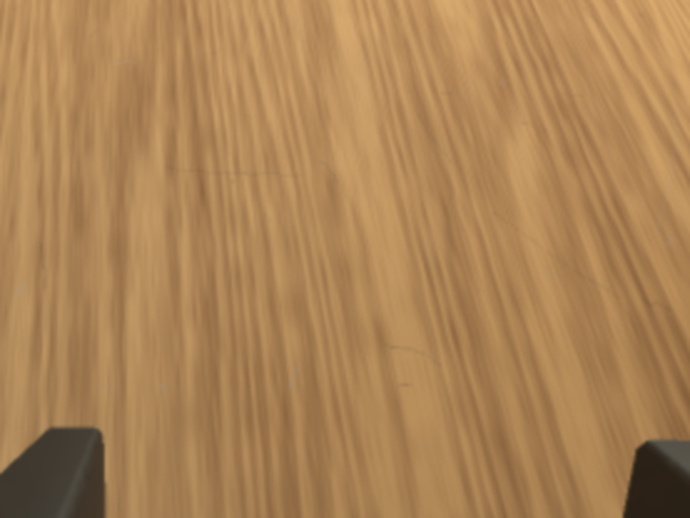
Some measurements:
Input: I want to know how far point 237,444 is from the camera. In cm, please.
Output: 15.6 centimeters
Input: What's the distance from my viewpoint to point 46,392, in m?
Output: 0.154 meters
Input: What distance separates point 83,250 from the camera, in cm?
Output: 17.1 centimeters
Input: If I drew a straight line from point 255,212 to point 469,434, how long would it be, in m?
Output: 0.061 meters
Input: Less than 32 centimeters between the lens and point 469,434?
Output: Yes
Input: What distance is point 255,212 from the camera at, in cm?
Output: 18.4 centimeters
